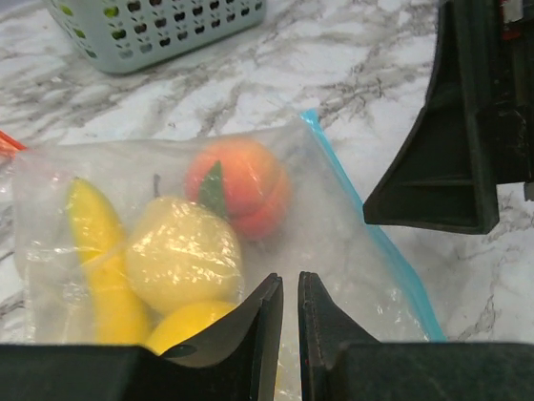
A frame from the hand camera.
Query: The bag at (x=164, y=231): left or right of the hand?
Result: Left, that's it.
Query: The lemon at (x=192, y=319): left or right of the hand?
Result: Left, that's it.
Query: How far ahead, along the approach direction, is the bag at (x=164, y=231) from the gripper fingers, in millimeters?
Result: About 60 mm.
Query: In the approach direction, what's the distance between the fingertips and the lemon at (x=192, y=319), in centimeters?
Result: Roughly 1.1 cm.
